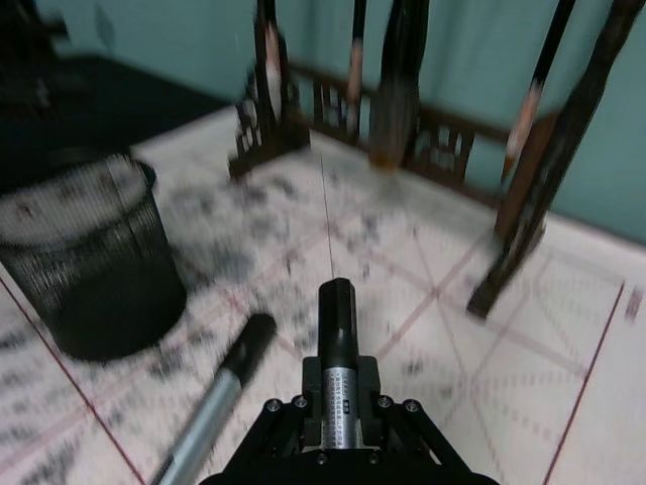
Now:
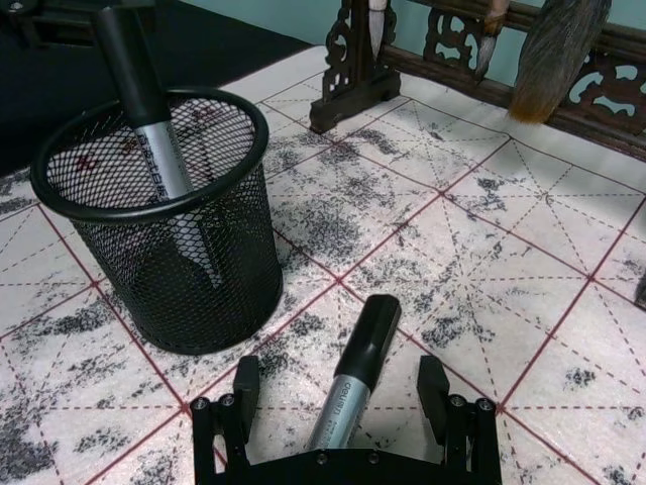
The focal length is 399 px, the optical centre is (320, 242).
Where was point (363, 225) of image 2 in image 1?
[260, 256]
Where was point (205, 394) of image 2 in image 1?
[109, 395]
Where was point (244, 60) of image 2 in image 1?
[180, 117]
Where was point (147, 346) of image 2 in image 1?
[64, 359]
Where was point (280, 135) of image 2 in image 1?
[202, 184]
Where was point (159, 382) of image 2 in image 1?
[71, 388]
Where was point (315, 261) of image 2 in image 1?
[216, 285]
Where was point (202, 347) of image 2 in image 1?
[109, 355]
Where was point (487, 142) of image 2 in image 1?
[374, 187]
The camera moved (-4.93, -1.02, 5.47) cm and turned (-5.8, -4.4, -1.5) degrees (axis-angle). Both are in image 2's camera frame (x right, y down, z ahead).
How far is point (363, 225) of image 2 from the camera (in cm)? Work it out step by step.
Match in image 1: (260, 256)
Lens distortion: small
Without the rotation = (260, 256) rotated by (5.8, 4.4, 1.5) degrees = (291, 214)
Parallax in x = 291 - 363 = -72 px
Pixels from centre = 291 - 320 = -29 px
Depth = (focal length * move right - pixels from centre * move ahead) / parallax = (399 * (-4.93) - (-29) * 5.47) / (-72) = (-1967.07 - (-158.63)) / (-72) = -1808.44 / (-72) = 25.1 cm
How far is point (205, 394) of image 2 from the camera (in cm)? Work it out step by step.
Match in image 1: (109, 395)
Lens distortion: small
Without the rotation = (109, 395) rotated by (5.8, 4.4, 1.5) degrees = (149, 341)
Parallax in x = 149 - 205 = -56 px
Pixels from centre = 149 - 320 = -171 px
Depth = (focal length * move right - pixels from centre * move ahead) / parallax = (399 * (-4.93) - (-171) * 5.47) / (-56) = (-1967.07 - (-935.37)) / (-56) = -1031.7 / (-56) = 18.4 cm
